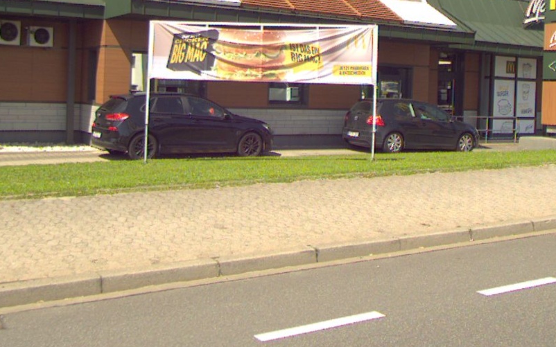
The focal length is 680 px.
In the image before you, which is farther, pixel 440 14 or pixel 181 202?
pixel 440 14

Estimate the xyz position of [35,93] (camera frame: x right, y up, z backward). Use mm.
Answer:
(-6177, 1967, -17107)

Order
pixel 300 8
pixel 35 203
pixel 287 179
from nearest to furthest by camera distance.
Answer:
pixel 35 203
pixel 287 179
pixel 300 8

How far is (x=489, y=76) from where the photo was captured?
25.3m

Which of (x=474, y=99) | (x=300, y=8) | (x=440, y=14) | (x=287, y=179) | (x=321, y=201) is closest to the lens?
(x=321, y=201)

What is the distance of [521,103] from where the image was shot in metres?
26.5

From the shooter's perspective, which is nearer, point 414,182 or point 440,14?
point 414,182

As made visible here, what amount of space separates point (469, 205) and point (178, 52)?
6.06m

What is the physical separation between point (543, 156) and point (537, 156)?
3.7 inches

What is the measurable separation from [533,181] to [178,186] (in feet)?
17.4

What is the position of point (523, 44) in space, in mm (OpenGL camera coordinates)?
(8724, 4399, -24106)

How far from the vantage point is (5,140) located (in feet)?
53.7

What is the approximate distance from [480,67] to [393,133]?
9.07 metres

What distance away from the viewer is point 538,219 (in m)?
8.21

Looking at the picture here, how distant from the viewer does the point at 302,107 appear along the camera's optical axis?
1928 cm

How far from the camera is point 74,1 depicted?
1557 cm

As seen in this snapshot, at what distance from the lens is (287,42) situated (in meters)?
11.9

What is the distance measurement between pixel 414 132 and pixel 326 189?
10558 mm

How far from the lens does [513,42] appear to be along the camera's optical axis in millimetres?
23961

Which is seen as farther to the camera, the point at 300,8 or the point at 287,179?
the point at 300,8

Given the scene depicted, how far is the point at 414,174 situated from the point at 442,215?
246 cm

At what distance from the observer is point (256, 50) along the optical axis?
11.9 meters

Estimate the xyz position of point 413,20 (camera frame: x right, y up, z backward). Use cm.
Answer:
(377, 409, -1874)
